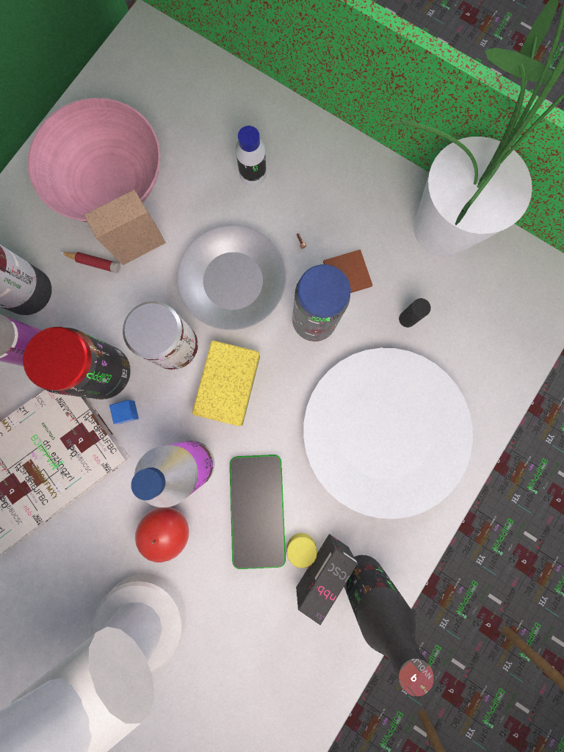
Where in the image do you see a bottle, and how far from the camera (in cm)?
[172, 473], 42.9 cm

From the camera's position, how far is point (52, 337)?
47.9 cm

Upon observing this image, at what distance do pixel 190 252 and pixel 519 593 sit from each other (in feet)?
4.883

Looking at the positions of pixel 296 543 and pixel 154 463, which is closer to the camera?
pixel 154 463

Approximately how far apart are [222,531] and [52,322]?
40.4 centimetres

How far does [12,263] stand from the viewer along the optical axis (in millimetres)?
536

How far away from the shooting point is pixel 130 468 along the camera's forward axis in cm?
59.7

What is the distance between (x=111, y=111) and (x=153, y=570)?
2.227 feet

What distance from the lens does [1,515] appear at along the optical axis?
56.9 centimetres

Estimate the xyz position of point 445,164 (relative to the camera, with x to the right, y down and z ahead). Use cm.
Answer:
(21.0, -27.2, 52.5)

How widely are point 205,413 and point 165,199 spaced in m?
0.347

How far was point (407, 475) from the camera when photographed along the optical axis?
1.942 feet

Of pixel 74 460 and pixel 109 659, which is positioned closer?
pixel 109 659

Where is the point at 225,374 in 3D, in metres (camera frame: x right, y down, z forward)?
(-0.080, -0.003, 0.582)

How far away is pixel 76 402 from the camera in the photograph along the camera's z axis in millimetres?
587

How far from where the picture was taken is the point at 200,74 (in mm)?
670

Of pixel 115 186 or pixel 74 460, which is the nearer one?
pixel 74 460

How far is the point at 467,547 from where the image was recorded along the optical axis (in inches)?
53.88
